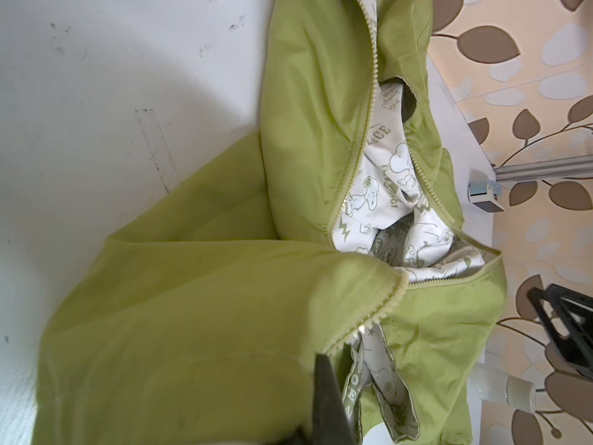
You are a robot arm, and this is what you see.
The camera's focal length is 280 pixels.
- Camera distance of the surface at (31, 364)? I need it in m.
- about 0.169 meters
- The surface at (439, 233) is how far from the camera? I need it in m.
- about 0.347 meters
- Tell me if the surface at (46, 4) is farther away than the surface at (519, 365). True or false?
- false
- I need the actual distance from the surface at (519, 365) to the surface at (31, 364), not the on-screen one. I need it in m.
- about 0.893 meters
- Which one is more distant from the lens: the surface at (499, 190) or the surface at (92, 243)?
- the surface at (499, 190)
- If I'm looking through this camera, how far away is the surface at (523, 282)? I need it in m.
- about 0.717 meters
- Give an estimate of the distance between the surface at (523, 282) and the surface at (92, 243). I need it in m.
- about 0.911 meters
